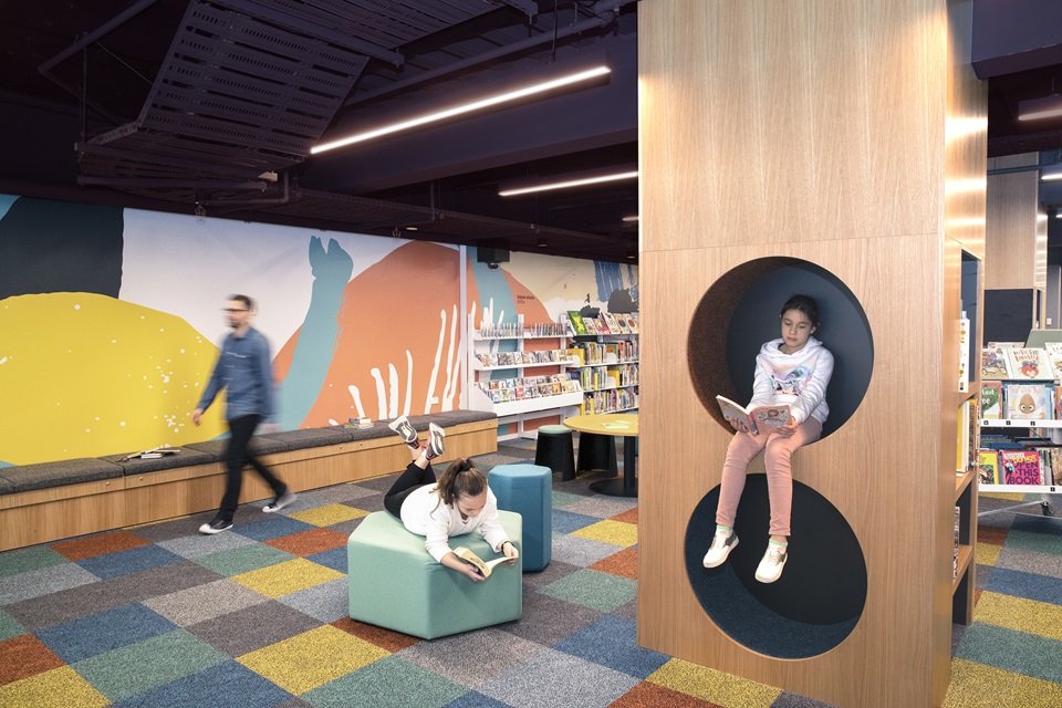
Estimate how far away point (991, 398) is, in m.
5.840
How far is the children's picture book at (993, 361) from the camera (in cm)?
596.9
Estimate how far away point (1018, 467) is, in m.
5.746
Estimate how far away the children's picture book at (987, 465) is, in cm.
579.3
